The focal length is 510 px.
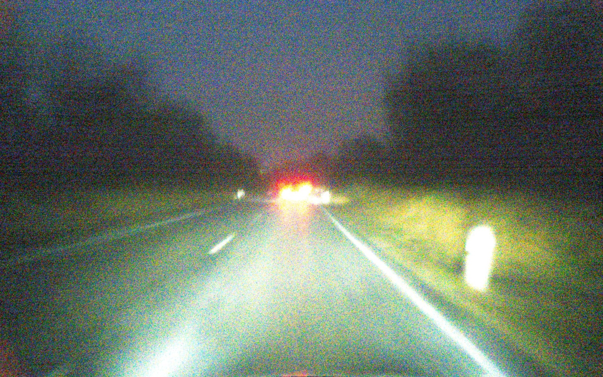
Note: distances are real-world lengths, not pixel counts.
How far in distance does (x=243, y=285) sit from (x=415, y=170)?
2348cm

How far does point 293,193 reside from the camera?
40.2 metres

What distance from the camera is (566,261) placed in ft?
33.9

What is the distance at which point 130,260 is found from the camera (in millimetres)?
10406

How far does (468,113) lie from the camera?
20863 mm

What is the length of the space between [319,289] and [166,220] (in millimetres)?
16597

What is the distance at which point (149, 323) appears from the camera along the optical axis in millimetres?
5649

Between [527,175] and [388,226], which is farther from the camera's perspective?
[388,226]

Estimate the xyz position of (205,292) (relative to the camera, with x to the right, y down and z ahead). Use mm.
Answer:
(-1456, 1469, 7334)

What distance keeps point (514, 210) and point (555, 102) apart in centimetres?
372

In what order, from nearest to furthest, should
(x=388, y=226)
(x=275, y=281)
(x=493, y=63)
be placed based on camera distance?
1. (x=275, y=281)
2. (x=493, y=63)
3. (x=388, y=226)

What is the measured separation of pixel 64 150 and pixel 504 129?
71.9ft

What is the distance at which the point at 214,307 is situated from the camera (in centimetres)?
653

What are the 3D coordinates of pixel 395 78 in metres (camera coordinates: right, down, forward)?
(5.61, -6.39, 31.83)

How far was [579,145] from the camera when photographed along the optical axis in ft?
40.3

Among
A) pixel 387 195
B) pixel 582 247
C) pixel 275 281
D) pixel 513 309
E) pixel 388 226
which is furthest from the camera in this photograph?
pixel 387 195

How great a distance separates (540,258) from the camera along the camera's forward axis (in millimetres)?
11088

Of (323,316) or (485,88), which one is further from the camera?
(485,88)

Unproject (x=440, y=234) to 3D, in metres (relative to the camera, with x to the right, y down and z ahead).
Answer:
(4.26, 1.47, 16.10)

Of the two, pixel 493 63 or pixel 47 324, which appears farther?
pixel 493 63

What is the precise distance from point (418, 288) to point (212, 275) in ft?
11.6

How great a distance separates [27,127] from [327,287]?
2595 centimetres

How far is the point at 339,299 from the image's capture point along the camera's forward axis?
7.02 m
